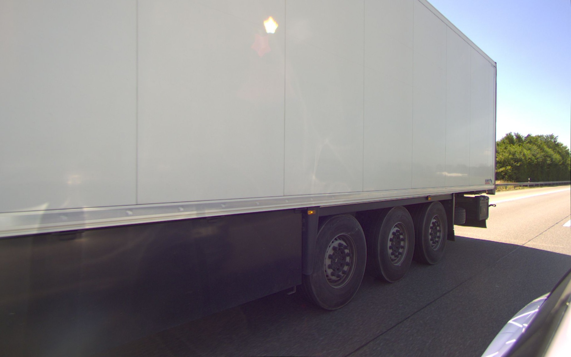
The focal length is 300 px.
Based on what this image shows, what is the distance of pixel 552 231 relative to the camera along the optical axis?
7.97 m

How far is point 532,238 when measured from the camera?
7.01m

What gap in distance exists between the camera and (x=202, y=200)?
1991 millimetres

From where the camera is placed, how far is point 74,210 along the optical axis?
155 centimetres

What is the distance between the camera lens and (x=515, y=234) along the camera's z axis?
7.41 meters

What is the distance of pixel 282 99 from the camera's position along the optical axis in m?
2.56

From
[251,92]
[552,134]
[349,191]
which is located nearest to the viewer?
[251,92]

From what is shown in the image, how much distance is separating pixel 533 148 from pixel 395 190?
213 feet

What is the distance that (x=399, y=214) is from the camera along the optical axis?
22.9 feet

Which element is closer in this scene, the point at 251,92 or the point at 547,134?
the point at 251,92

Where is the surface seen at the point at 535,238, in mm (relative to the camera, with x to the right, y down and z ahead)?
(5993, 1442, 6971)

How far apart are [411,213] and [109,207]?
5046 millimetres

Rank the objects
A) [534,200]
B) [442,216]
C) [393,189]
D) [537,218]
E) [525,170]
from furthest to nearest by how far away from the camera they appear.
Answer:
[525,170], [534,200], [537,218], [442,216], [393,189]

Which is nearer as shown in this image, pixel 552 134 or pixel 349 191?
pixel 349 191

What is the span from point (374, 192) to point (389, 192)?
0.29 meters

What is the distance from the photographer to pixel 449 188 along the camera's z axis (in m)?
4.97

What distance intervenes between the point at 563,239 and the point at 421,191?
5.40 m

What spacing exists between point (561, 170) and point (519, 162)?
42.1 m

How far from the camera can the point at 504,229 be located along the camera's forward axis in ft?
26.2

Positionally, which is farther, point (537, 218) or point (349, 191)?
point (537, 218)

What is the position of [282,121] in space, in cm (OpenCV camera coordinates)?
(0, -45, 259)

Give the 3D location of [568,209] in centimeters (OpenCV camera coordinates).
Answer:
(1256, 146, 1291)

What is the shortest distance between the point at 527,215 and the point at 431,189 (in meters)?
9.48
